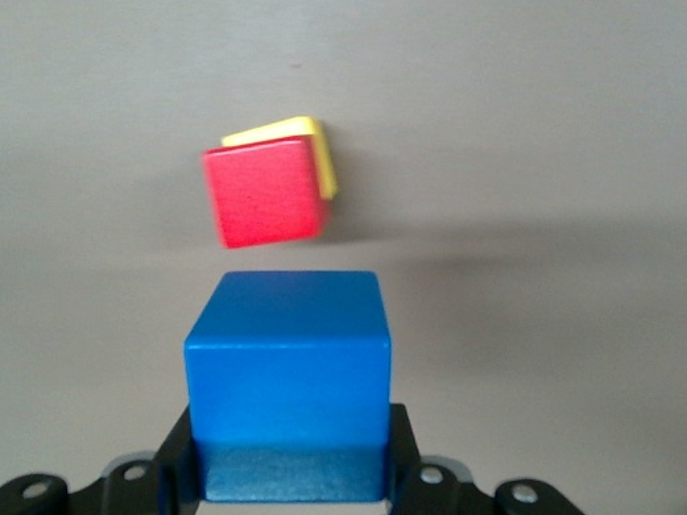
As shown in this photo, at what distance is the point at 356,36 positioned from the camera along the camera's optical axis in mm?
312

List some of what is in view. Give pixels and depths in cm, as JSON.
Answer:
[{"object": "small matte blue cube", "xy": [286, 382], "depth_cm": 13.2}]

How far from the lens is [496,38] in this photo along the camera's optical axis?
306 millimetres

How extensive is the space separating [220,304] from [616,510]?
369 millimetres

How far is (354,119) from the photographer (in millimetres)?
325

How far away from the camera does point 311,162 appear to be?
0.783 ft

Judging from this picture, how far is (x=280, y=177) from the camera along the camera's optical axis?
23.3cm

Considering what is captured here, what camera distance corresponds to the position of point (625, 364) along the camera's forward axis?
350 mm

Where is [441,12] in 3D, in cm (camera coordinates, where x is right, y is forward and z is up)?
(5.9, 30.5, 14.8)

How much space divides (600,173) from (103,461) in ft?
1.39

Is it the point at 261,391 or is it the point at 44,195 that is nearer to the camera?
the point at 261,391

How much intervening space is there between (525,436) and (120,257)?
1.042 feet

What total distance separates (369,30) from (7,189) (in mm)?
276

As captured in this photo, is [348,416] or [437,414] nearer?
[348,416]

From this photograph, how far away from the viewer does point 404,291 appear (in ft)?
1.15

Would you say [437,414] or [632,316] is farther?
[437,414]

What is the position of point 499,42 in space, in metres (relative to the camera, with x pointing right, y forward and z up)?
(0.094, 0.306, 0.130)

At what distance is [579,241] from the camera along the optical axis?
0.33m
